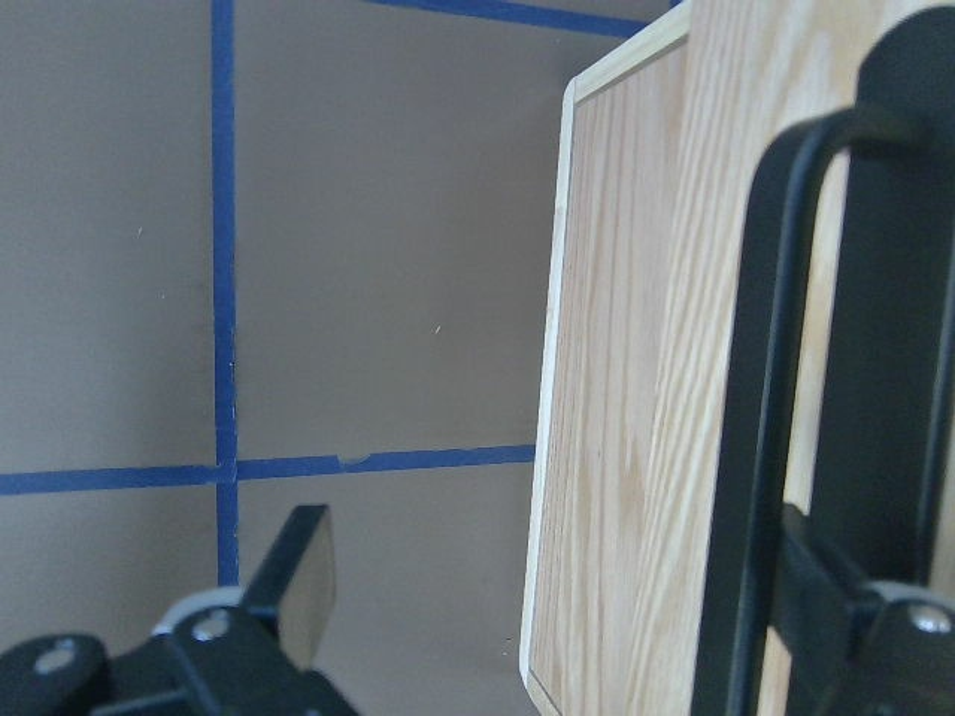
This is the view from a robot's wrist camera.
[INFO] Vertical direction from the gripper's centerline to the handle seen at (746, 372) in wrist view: Up
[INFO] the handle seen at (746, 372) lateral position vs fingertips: Right 3.8 centimeters
